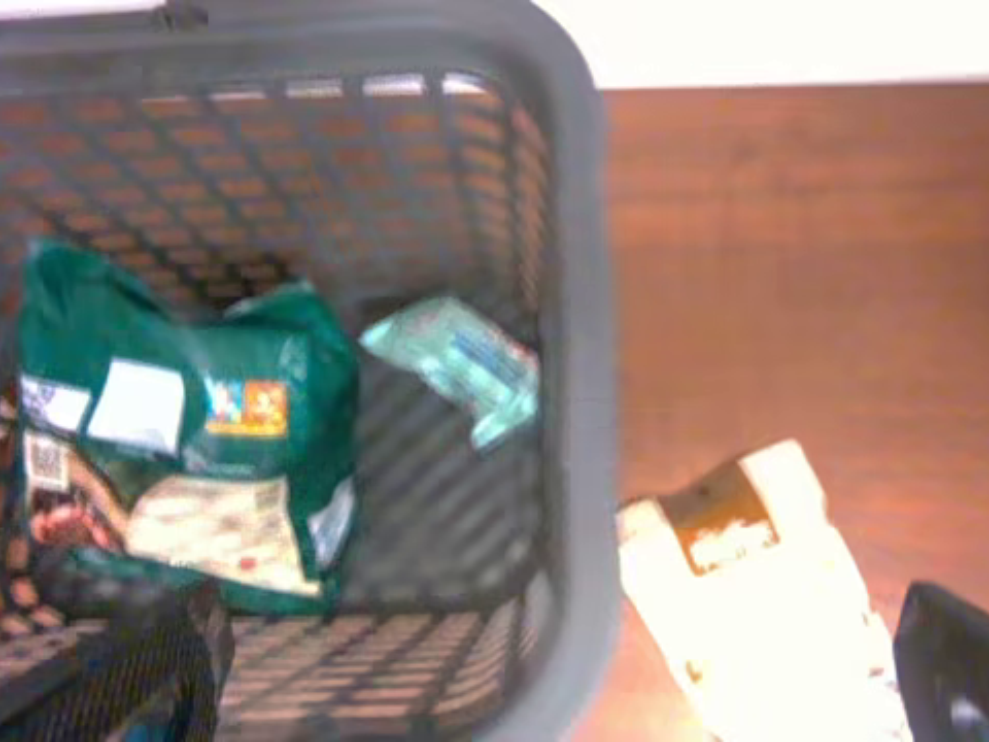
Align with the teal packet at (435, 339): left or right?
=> Left.
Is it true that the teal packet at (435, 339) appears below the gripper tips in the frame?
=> No.
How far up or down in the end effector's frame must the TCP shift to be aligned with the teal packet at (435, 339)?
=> Down by 4.1 in.
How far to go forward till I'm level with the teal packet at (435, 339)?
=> Around 14.2 in.
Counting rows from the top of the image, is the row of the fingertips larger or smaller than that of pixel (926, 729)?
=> Smaller.
